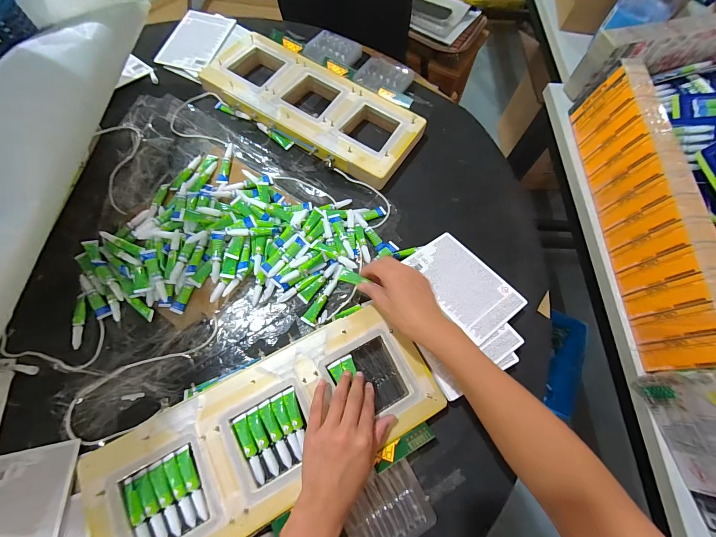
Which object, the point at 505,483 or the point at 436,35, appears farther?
the point at 436,35

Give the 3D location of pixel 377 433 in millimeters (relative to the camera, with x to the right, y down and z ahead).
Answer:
(23, 196, 373)

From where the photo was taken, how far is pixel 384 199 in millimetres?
563

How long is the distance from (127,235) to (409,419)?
1.653ft

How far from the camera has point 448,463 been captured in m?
0.420

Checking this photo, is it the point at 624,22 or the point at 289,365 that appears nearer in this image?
the point at 289,365

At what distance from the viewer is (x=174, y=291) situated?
474 mm

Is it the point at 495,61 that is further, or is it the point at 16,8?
the point at 495,61

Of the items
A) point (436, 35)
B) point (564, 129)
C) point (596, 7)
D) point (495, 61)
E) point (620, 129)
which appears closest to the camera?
point (620, 129)

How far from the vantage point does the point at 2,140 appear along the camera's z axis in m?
0.351

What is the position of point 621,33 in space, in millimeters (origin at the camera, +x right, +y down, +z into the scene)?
(512, -457, 612)

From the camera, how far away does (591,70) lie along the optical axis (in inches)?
24.40

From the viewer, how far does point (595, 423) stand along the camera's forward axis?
115.1 centimetres

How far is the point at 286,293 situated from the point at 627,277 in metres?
0.542

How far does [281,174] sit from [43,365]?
45.2cm

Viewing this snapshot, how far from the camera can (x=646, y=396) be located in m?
0.448

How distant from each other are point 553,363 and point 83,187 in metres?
1.496

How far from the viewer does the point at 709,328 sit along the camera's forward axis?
39.2 centimetres

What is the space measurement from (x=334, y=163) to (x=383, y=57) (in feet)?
0.995

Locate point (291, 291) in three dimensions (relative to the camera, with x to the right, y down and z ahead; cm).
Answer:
(-10.4, 3.7, 49.1)

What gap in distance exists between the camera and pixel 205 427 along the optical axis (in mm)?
387

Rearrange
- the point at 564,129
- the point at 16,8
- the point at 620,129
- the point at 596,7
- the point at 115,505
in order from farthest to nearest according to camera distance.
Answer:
the point at 596,7 → the point at 564,129 → the point at 620,129 → the point at 16,8 → the point at 115,505

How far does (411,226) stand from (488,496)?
0.407 m
